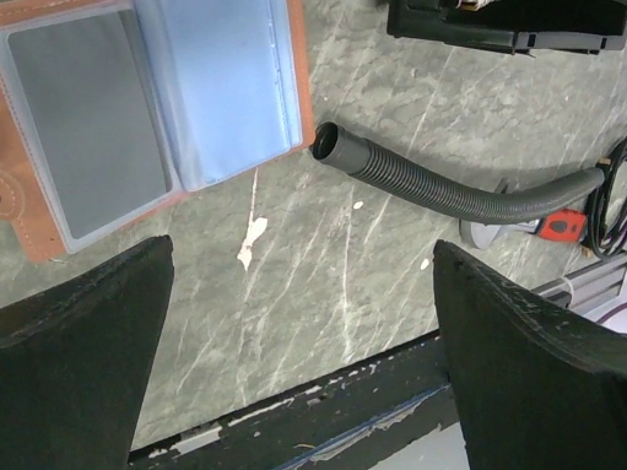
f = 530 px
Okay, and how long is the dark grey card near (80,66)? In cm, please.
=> 8.5 cm
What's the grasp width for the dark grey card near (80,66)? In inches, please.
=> 1.9 in
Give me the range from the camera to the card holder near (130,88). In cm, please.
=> 22.6 cm
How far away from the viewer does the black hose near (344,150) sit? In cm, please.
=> 30.2 cm
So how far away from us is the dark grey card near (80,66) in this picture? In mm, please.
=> 213 mm
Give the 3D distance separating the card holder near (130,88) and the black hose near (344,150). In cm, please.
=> 12.3 cm
